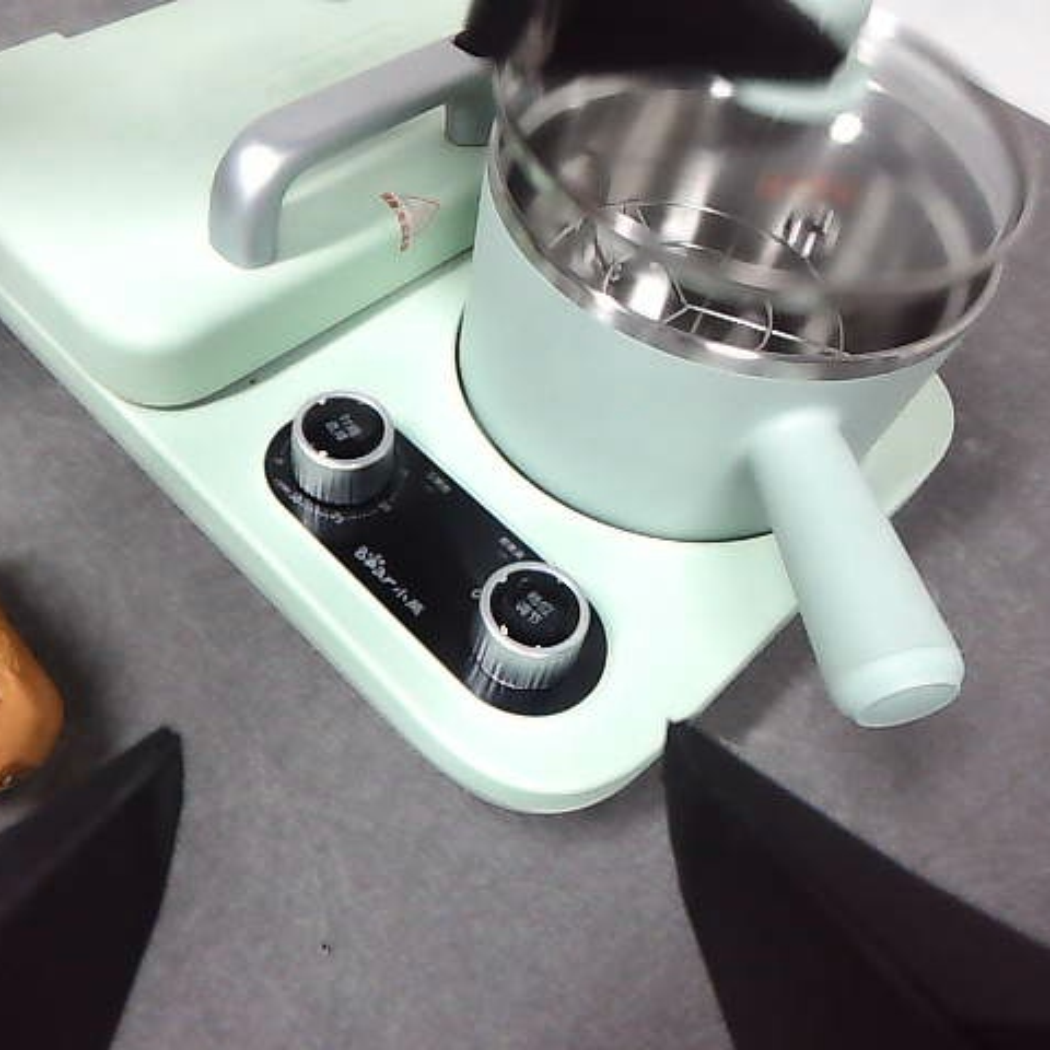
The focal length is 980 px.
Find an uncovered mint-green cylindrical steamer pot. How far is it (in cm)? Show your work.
Location: (663, 377)
Edge pixels: (465, 314), (929, 377)
Size in pixels = √((929 − 465)² + (377 − 314)²) = 468 px
True size ≈ 14.2 cm
Depth = focal length × true size / size in pixels = 980 × 14.2 / 468 = 29.7 cm
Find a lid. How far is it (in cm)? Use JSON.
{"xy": [747, 283], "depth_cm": 26.3}
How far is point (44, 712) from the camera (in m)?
0.30
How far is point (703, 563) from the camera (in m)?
0.33
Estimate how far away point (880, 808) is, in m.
0.34
